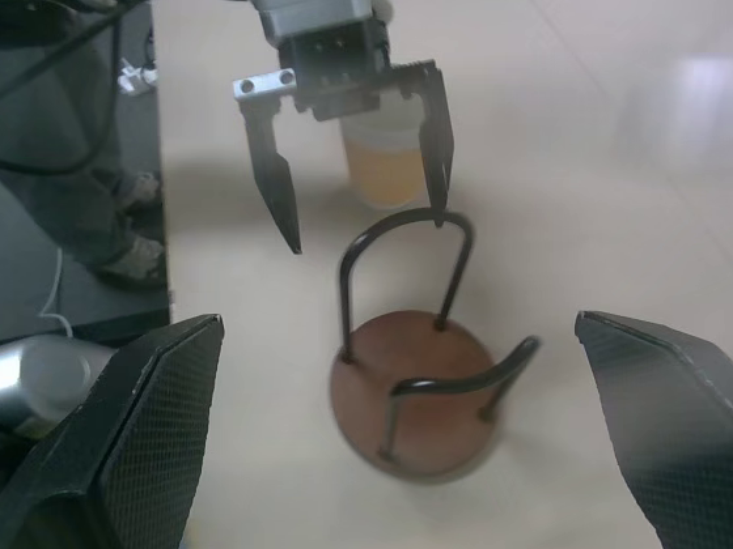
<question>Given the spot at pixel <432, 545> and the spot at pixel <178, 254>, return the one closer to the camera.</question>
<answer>In the depth comparison of the spot at pixel <432, 545> and the spot at pixel <178, 254>, the closer one is the spot at pixel <432, 545>.</answer>
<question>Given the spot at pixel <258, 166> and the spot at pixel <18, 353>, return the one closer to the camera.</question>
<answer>In the depth comparison of the spot at pixel <258, 166> and the spot at pixel <18, 353>, the closer one is the spot at pixel <258, 166>.</answer>
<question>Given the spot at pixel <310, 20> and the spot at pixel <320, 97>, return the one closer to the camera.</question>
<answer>In the depth comparison of the spot at pixel <310, 20> and the spot at pixel <320, 97>, the closer one is the spot at pixel <310, 20>.</answer>
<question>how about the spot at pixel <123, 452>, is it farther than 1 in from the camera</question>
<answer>Yes.</answer>
